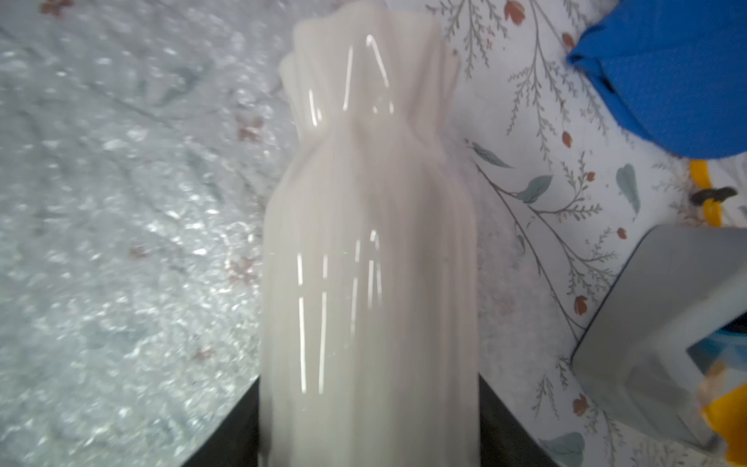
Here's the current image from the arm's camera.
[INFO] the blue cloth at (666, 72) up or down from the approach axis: up
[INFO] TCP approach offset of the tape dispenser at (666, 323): 4 cm
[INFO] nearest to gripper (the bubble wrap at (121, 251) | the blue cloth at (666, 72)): the bubble wrap
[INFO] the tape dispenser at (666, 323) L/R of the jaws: right
